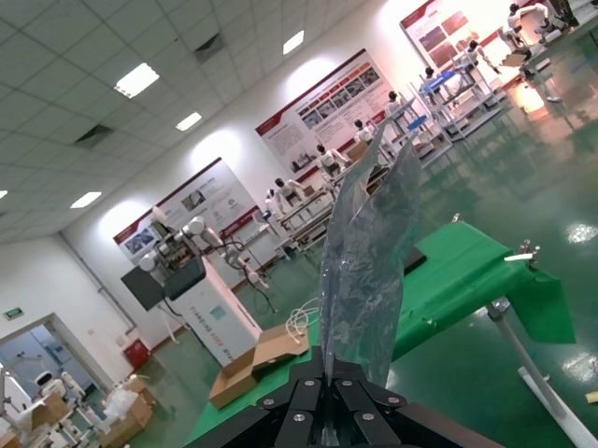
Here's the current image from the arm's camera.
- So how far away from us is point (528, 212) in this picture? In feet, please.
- approx. 9.3 feet
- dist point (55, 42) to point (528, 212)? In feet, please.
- approx. 16.6 feet
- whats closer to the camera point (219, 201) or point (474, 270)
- point (474, 270)
